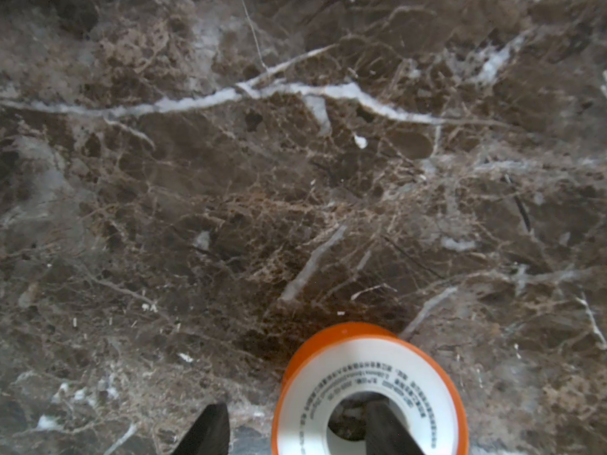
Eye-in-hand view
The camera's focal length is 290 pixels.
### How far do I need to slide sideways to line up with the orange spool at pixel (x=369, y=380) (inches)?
I'd say 1.1 inches to the right.

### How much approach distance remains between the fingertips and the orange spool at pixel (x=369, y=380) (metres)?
0.013 metres or so.

